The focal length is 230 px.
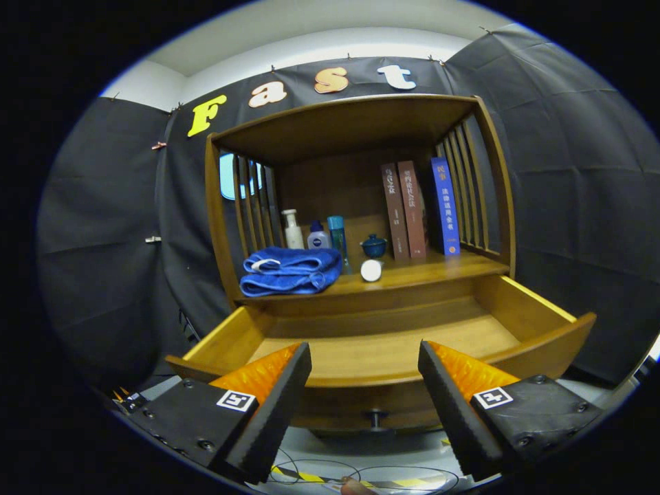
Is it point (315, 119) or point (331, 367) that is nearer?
point (331, 367)

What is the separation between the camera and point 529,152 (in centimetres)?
55.0

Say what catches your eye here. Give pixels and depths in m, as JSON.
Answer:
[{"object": "blue book", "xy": [445, 207], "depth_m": 0.460}, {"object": "tall teal bottle", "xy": [337, 236], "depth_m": 0.570}, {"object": "wooden cabinet", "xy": [359, 130], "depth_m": 0.468}, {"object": "folded blue towel", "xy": [291, 271], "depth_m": 0.400}, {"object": "little blue lidded pot", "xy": [373, 245], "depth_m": 0.567}, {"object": "white bottle", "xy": [292, 230], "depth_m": 0.592}]

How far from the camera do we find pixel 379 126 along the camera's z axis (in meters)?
0.444

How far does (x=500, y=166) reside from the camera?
27.8 centimetres

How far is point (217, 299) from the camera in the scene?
1.199 m

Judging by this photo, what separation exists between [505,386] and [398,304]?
0.436 metres

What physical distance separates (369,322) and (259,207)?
0.426m

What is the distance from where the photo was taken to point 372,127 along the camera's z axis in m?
0.452

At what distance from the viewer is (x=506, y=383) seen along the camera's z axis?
0.057 m

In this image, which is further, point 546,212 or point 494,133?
point 546,212

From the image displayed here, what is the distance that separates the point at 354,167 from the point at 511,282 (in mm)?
566

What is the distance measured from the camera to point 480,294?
0.396m

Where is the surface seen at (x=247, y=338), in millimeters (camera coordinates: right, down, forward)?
(-166, 197, 383)

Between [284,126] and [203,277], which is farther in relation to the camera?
[203,277]

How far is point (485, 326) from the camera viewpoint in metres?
0.314

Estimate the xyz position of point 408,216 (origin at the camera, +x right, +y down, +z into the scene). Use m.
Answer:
(0.183, -0.085, 0.504)

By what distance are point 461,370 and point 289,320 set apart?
0.487 m
